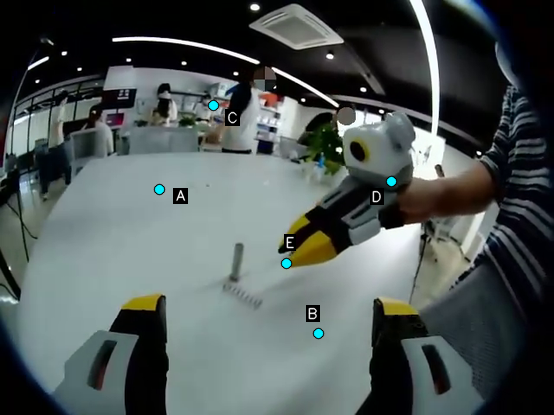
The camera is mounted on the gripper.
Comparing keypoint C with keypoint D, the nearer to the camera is keypoint D.
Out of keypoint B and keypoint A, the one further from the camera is keypoint A.
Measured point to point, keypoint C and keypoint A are 456.9 cm apart.
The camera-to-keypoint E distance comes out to 17.8 cm.
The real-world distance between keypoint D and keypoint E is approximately 13.4 cm.
